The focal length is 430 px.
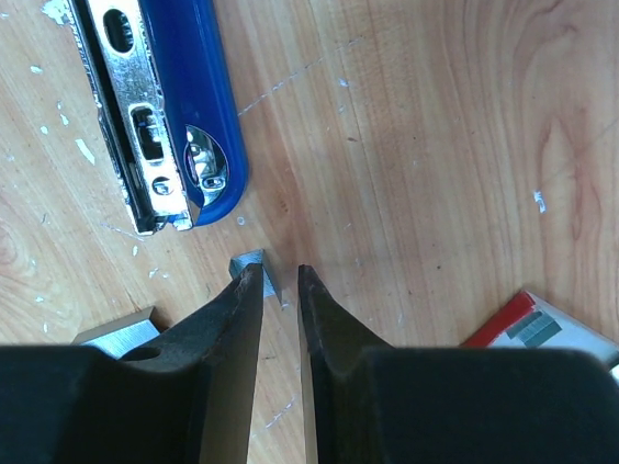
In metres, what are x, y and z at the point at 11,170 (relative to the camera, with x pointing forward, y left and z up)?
(0.135, 0.097, 0.020)

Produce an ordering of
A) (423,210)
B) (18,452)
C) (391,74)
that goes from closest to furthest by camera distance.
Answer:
(18,452) < (391,74) < (423,210)

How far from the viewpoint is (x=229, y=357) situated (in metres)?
0.08

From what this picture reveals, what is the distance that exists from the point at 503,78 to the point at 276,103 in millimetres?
69

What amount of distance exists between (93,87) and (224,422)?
0.08 metres

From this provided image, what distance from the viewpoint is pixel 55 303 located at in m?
0.16

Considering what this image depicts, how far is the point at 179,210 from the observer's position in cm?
10.9

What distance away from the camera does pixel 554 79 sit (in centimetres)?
12.9

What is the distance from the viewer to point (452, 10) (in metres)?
0.12

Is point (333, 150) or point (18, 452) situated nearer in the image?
point (18, 452)

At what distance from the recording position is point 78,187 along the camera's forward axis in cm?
13.8

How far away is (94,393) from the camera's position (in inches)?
1.29

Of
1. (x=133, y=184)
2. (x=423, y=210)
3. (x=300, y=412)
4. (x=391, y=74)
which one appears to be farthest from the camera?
(x=300, y=412)

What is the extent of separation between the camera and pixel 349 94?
0.420 feet

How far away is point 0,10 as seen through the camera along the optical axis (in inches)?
4.42

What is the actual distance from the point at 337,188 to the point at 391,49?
0.149 feet

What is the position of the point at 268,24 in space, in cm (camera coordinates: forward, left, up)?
(11.7, 1.2, 5.8)

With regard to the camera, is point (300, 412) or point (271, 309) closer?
point (271, 309)

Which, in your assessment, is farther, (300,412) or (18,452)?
(300,412)

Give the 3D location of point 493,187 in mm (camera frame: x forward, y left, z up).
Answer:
(145, -62, 15)

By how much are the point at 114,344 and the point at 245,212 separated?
0.245 ft
